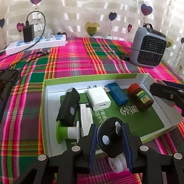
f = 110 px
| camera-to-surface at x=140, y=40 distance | 27.8 cm |
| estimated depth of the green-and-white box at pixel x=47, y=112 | 18.7 cm |
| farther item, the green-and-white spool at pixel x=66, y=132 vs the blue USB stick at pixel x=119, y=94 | The blue USB stick |
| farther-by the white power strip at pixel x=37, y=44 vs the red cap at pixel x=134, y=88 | 14.1 cm |
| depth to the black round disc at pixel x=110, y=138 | 10.6 cm |
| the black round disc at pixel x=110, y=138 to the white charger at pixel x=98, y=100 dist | 9.3 cm |
